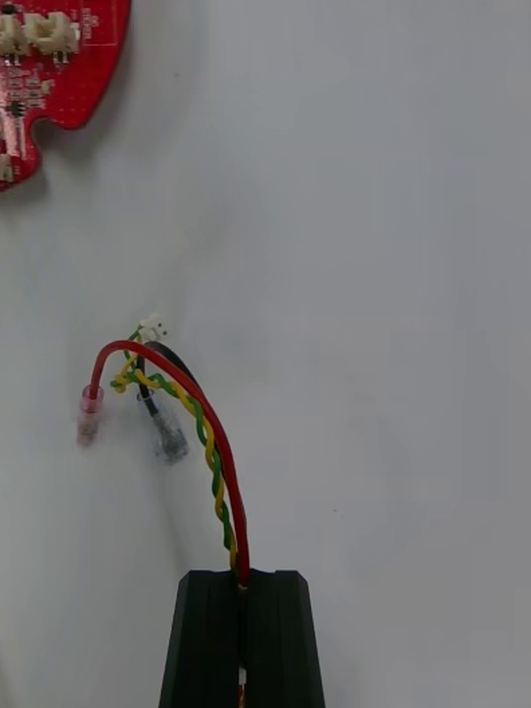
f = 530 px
Which lies at a shorter distance from the camera: the spot at pixel 7,487 or the spot at pixel 142,51?

spot at pixel 142,51

Tell me the distance from the camera to the spot at pixel 488,357. (Unit: inches)

5.9

What's the range from the camera to the spot at pixel 520,4? (Unit: inches)

5.1

Is the spot at pixel 366,396 less than 4 inches away from where the picture was taken? (yes/no)

no

i need the depth for the spot at pixel 82,345
(Unit: inches)

5.4

